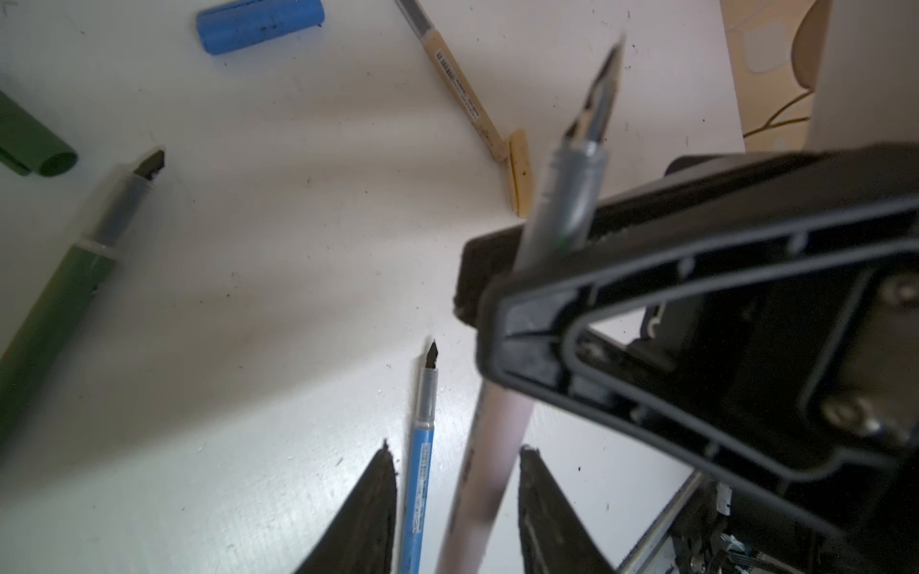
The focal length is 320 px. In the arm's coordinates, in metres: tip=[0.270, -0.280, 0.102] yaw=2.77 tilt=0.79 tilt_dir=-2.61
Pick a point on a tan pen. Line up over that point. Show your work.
Tan pen: at (432, 40)
Spot straight below the gripper: (455, 471)
Gap right in the image ~ 0.028 m (measured in the arm's xy plane; from this camera angle, the point appears left of the landing spot)
Gap up in the image ~ 0.201 m
Image right, in the arm's axes = (cos(yaw), sin(yaw)) = (cos(2.77), sin(2.77)) = (-0.932, 0.363)
Image up, in the arm's axes = (-sin(yaw), cos(yaw)) = (-0.363, -0.932)
Move = gap right * image right + gap up * image up = 0.028 * (-0.932, 0.363) + 0.201 * (-0.363, -0.932) = (-0.099, -0.177) m
New position = tip + move = (0.270, -0.280) + (-0.099, -0.177) = (0.171, -0.457) m
Length of the move = sqrt((-0.099)**2 + (-0.177)**2) = 0.203 m
Lined up before moving (within 0.02 m)? 0.203 >= 0.02, so no
